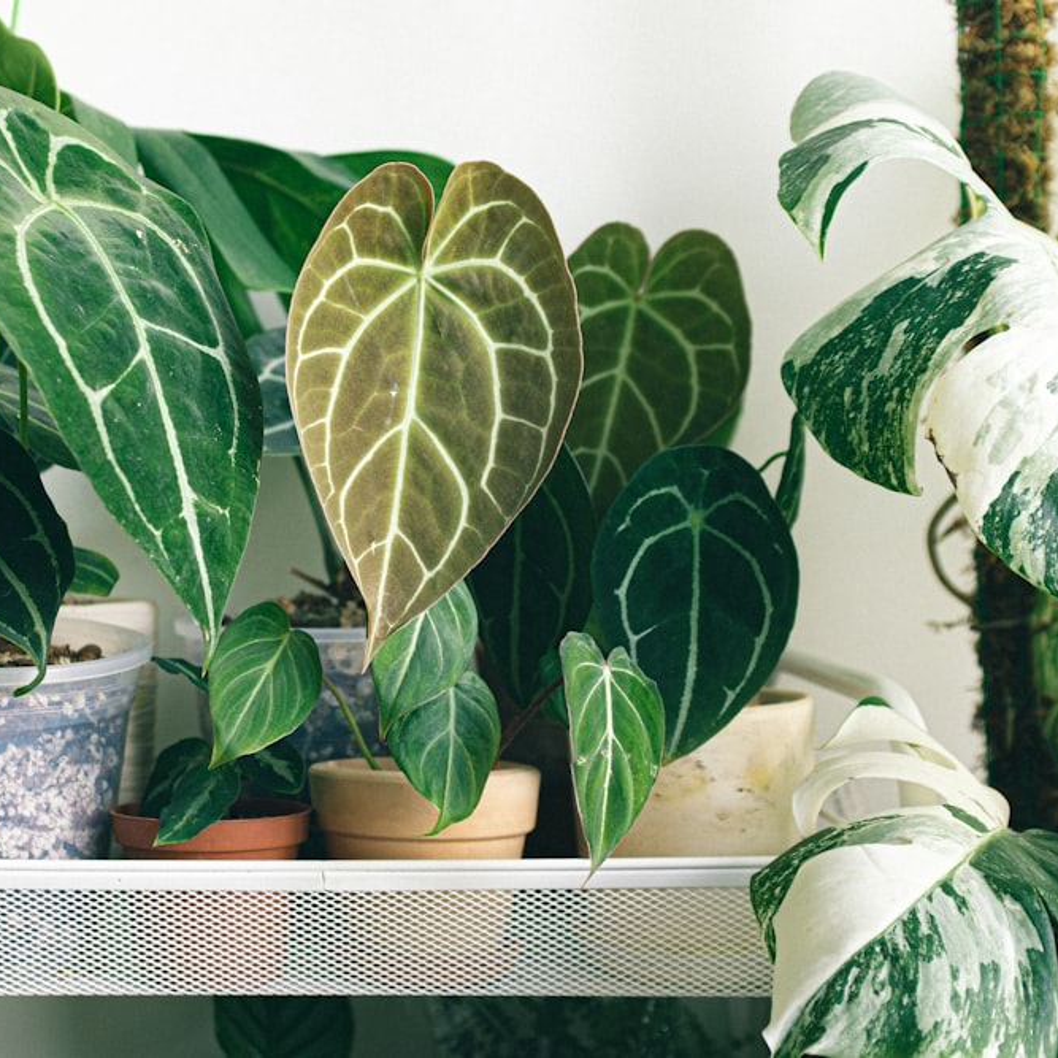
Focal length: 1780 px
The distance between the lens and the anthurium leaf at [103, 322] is 65.9 cm.
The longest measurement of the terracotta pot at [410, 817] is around 10.6 cm.
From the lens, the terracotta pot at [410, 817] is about 84.6 cm away.
